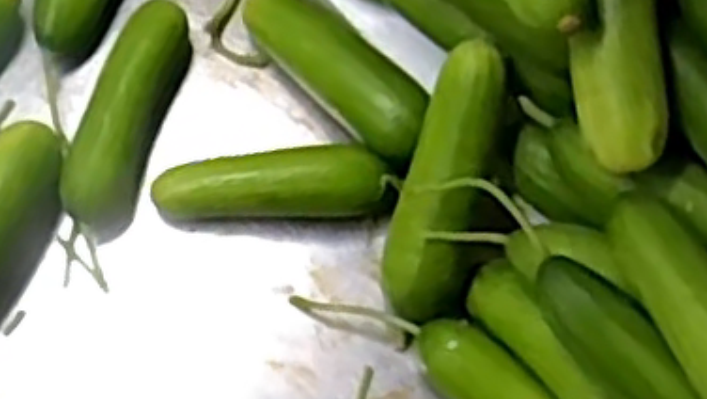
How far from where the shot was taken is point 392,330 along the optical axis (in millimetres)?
478

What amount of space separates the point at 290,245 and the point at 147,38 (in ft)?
0.386

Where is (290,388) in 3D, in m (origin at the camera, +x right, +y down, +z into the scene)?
(-0.027, 0.082, 0.470)

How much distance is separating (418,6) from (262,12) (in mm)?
84

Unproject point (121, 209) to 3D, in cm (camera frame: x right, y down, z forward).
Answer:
(-10.5, 0.5, 48.4)

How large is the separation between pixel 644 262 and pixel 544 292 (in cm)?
4.0

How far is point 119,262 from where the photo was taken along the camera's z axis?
0.494 meters

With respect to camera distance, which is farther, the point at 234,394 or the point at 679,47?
the point at 234,394

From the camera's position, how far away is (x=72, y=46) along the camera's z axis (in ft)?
1.689

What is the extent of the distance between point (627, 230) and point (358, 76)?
14.7 centimetres

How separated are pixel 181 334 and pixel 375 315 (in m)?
0.087

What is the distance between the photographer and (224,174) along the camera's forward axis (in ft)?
1.569

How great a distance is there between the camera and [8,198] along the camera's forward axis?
458 mm

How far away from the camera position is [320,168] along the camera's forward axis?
1.567ft

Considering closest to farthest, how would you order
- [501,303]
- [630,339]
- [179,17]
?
[630,339]
[501,303]
[179,17]

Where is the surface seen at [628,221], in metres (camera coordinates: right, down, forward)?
(0.098, 0.008, 0.394)

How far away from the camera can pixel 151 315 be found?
484 millimetres

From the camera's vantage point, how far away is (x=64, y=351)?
0.473 m

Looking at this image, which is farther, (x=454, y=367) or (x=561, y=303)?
(x=454, y=367)

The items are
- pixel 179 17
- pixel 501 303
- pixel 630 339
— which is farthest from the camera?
pixel 179 17

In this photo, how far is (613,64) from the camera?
1.285 feet

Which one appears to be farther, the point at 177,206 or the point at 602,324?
the point at 177,206

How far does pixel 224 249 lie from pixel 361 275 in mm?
65
